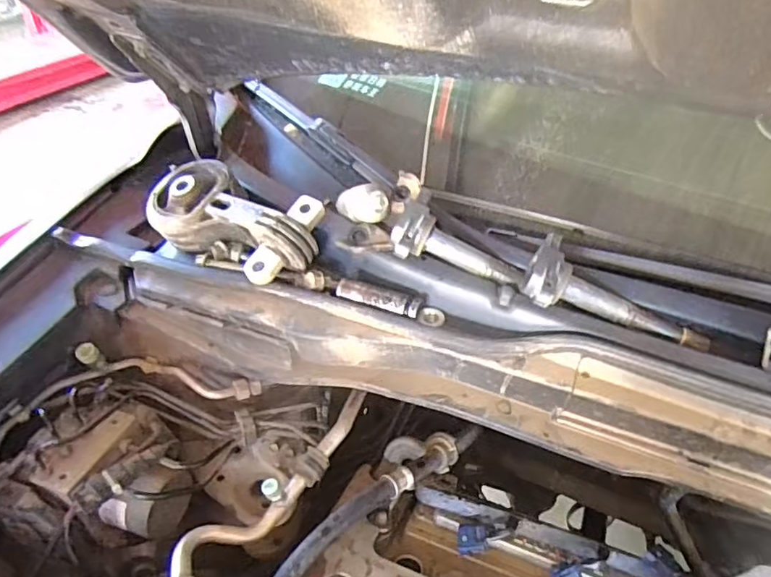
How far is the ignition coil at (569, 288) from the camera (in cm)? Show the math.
Edge pixels: (544, 239), (705, 352)
True size: about 17.1 cm
Apparent size = sqrt((705 - 544)^2 + (352 - 239)^2) = 197 px
Focal length: about 560 px
Depth = focal length * true size / apparent size = 560 * 17.1 / 197 = 48.6 cm
